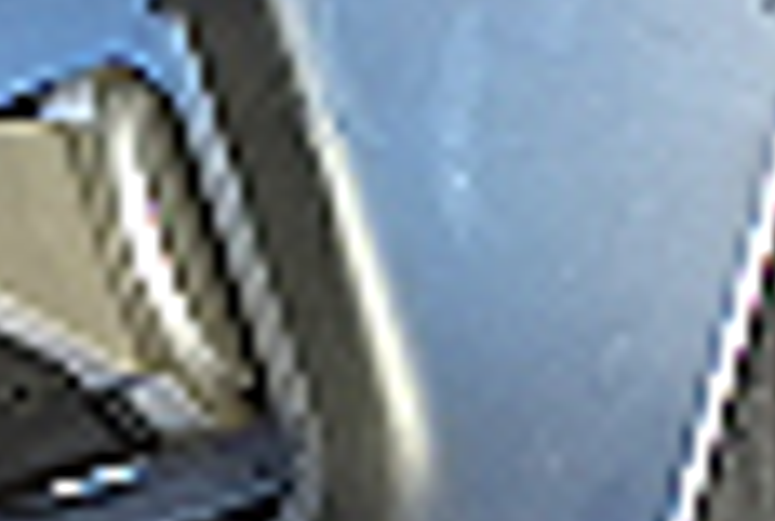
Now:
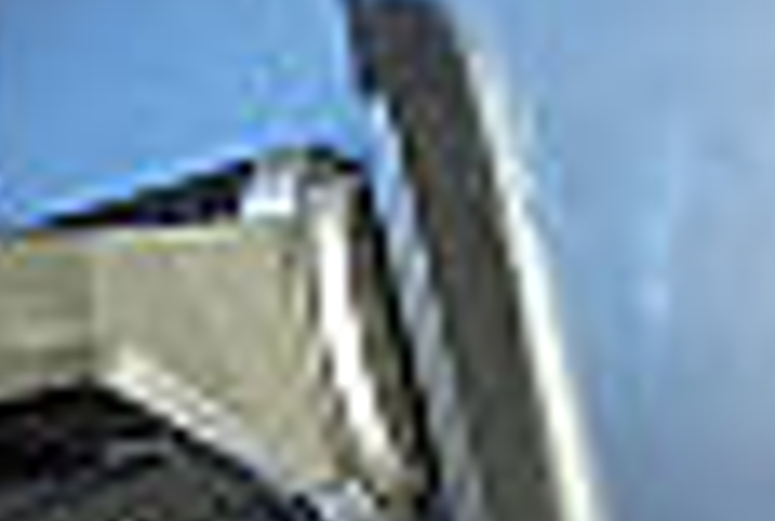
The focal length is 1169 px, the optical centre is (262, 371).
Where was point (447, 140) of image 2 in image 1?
[248, 53]
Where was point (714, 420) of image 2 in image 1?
[519, 296]
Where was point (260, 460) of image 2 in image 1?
[51, 343]
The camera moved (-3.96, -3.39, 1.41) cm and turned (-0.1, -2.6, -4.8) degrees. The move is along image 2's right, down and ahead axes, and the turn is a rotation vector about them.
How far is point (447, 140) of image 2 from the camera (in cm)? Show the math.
Match in image 1: (248, 53)
Lens distortion: small
Corrected for the turn = (248, 53) rotated by (0.1, 2.6, 4.8) degrees = (328, 53)
Parallax in x = 328 − 447 = -119 px
Pixels from centre = 328 − 262 = 66 px
Depth = (focal length × move right − pixels from centre × move ahead) / parallax = (1169 × (-3.96) − 66 × 1.41) / (-119) = (-4629.24 − 93.06) / (-119) = -4722.3 / (-119) = 39.7 cm
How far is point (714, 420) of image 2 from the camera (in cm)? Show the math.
Match in image 1: (519, 296)
Lens distortion: small
Corrected for the turn = (519, 296) rotated by (0.1, 2.6, 4.8) degrees = (581, 317)
Parallax in x = 581 − 714 = -133 px
Pixels from centre = 581 − 262 = 319 px
Depth = (focal length × move right − pixels from centre × move ahead) / parallax = (1169 × (-3.96) − 319 × 1.41) / (-133) = (-4629.24 − 449.79) / (-133) = -5079.03 / (-133) = 38.2 cm
